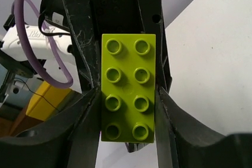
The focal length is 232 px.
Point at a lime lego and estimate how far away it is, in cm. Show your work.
Position in the image: (127, 85)
Edge pixels: (127, 142), (129, 34)
Span in pixels = √((129 - 127)² + (142 - 34)²) = 108 px
Actual span ≈ 6.4 cm
Distance = focal length · actual span / span in pixels = 232 · 6.4 / 108 = 13.7 cm
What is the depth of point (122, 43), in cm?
13.7
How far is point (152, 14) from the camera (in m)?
0.194
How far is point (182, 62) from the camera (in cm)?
69.0
